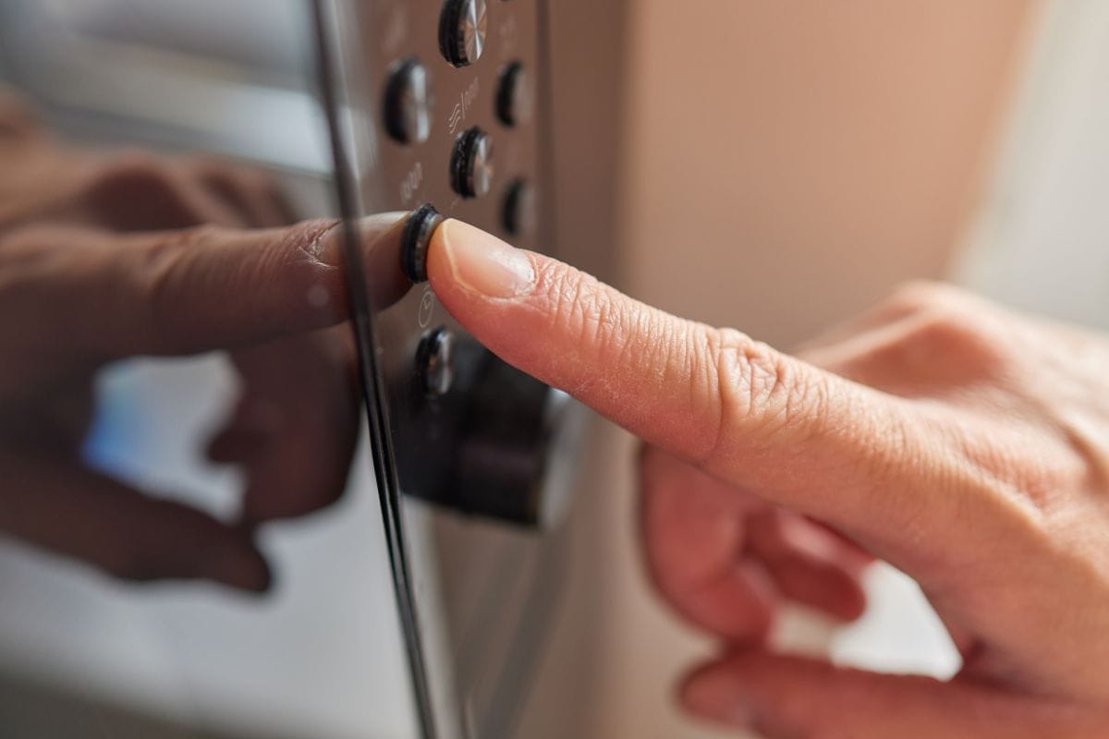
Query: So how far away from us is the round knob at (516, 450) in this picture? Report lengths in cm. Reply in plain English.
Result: The estimated depth of the round knob at (516, 450) from the camera is 30 cm.
